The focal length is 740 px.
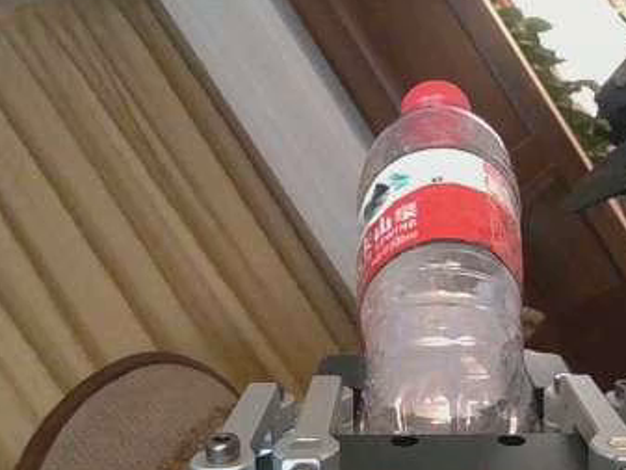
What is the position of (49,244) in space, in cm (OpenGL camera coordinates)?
(-85.8, -2.7, -253.0)

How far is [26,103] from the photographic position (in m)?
2.684

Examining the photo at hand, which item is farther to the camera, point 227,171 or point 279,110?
point 227,171

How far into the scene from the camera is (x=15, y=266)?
243.4 cm

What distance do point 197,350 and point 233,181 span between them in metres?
0.753

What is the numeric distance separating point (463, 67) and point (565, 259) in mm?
791

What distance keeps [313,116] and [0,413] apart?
1.303 metres

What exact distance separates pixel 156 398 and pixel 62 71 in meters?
1.475

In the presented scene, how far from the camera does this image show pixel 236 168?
3120mm

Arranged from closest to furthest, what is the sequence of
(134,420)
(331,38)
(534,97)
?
(134,420) → (331,38) → (534,97)

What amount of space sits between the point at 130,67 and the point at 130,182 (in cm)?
53.2

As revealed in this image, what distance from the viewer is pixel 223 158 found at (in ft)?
10.170

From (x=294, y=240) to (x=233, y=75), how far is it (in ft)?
2.701

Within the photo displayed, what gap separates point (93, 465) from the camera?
173.8 cm

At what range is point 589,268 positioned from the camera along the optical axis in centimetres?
256.2

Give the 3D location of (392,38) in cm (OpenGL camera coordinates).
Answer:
(27.4, 67.3, -245.6)

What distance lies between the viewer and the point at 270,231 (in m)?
3.100

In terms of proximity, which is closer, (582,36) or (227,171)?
(582,36)

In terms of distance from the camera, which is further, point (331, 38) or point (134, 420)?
point (331, 38)

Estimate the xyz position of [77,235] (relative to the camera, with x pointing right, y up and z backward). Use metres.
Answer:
(-0.789, 0.004, -2.594)

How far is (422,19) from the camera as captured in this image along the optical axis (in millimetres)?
2600

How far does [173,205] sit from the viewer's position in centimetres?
287.9

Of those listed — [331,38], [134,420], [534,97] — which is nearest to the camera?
[134,420]
